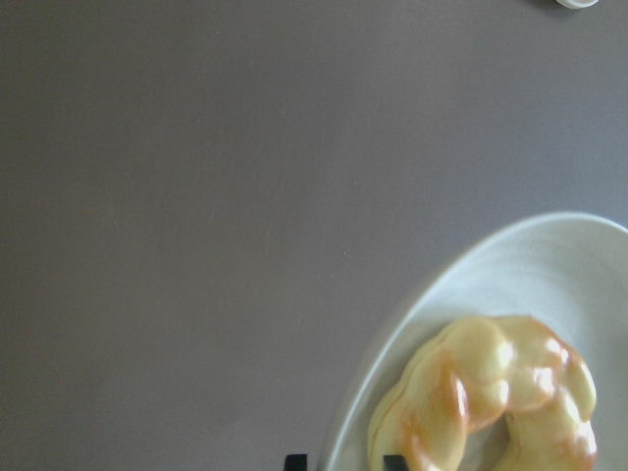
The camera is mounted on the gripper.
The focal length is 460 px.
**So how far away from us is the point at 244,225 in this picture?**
32.0 cm

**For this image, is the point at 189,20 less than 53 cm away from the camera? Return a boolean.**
True

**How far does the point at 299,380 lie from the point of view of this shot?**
34.2 cm

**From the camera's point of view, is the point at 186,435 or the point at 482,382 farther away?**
The point at 186,435

